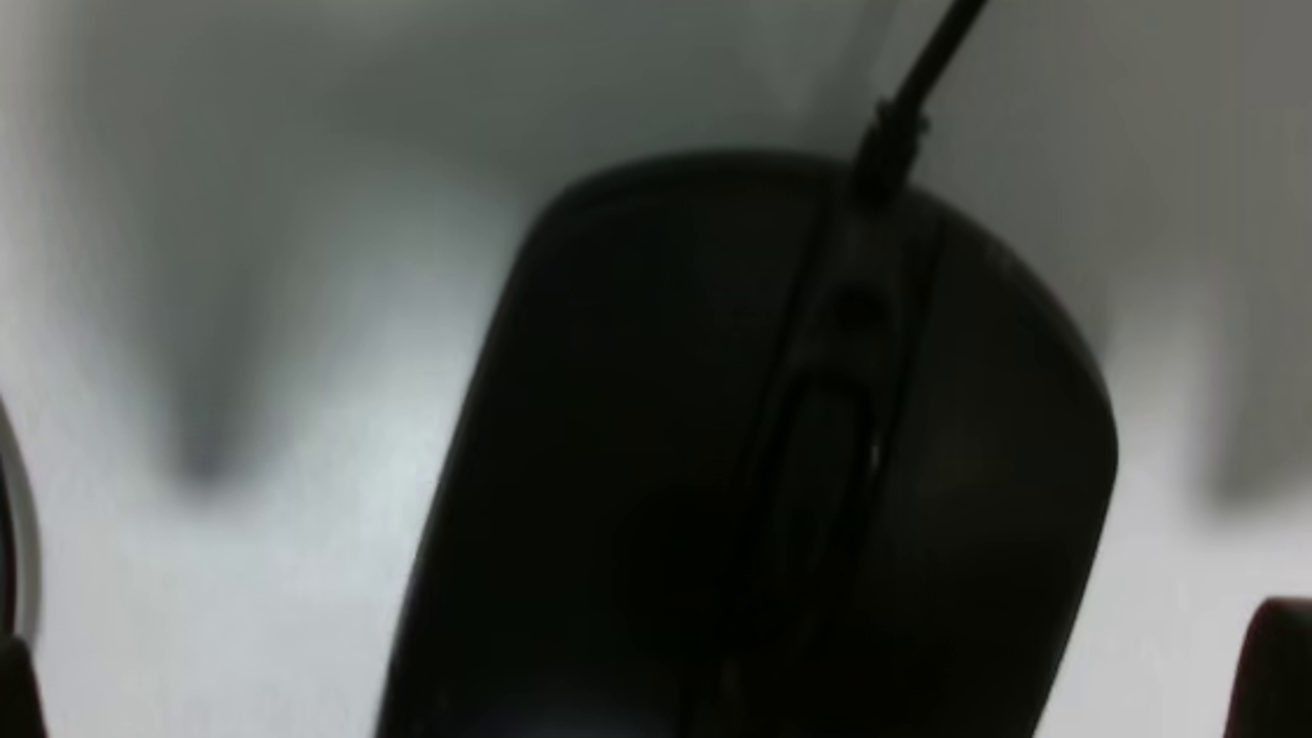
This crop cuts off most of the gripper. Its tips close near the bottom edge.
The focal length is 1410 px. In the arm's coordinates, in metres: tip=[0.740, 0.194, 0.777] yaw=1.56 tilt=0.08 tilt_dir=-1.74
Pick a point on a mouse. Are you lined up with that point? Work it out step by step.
Mouse: at (748, 580)
Where the gripper would land: (621, 681)
Offset right in the picture ≈ 0.011 m
Offset up in the picture ≈ 0.010 m
Picture right, in the arm's axes = (cos(yaw), sin(yaw)) = (cos(1.56), sin(1.56)) = (0.011, 1.000)
Picture up, in the arm's axes = (-sin(yaw), cos(yaw)) = (-1.000, 0.011)
Move = offset right × picture right + offset up × picture up = 0.011 × (0.011, 1.000) + 0.010 × (-1.000, 0.011) = (-0.010, 0.011) m
Goal = tip + move = (0.740, 0.194) + (-0.010, 0.011) = (0.730, 0.205) m
Distance to move = √((-0.010)² + 0.011²) = 0.015 m
Lined up (within 0.02 m)? 0.015 < 0.02, so yes
